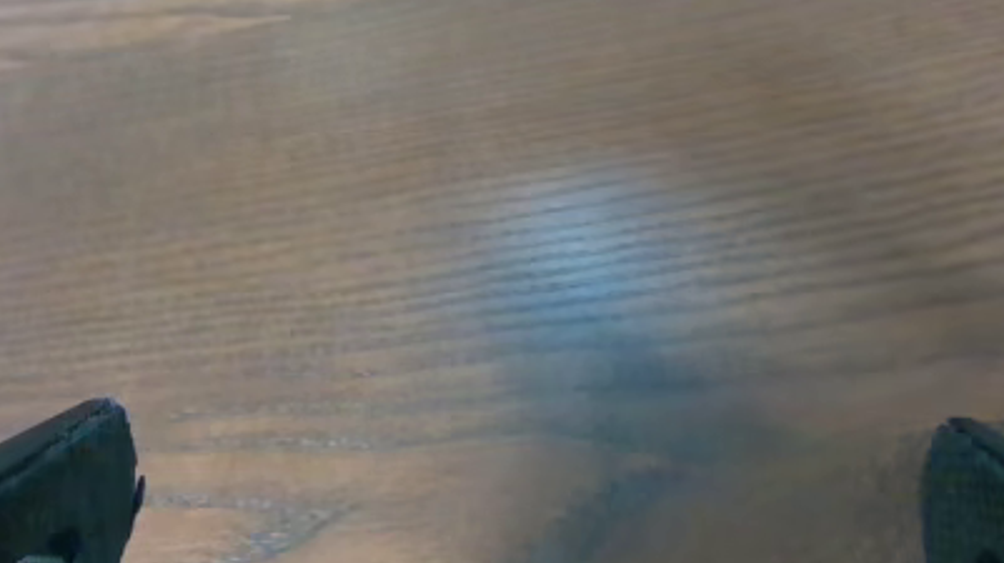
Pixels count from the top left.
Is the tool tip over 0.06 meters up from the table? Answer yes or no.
Yes
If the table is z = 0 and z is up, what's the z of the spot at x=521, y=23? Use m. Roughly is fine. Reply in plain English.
The spot at x=521, y=23 is 0.00 meters above the table.
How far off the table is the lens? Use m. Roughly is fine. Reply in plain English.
The lens's height over the table is 0.20 meters.
